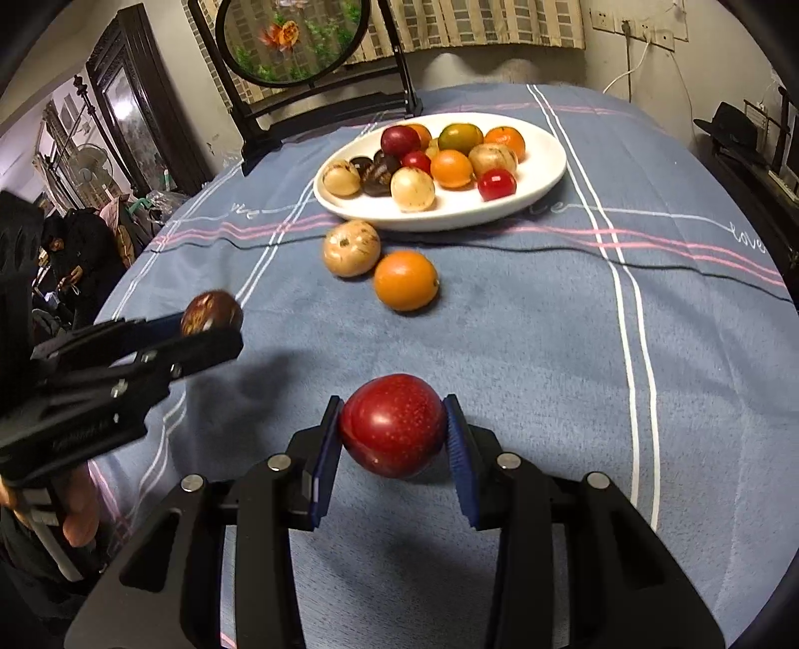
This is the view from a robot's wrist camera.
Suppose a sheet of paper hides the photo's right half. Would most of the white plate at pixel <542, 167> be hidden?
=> yes
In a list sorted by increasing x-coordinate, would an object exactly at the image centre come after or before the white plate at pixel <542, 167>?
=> before
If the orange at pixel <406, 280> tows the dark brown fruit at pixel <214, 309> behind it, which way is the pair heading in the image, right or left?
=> right
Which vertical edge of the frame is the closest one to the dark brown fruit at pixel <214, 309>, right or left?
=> left
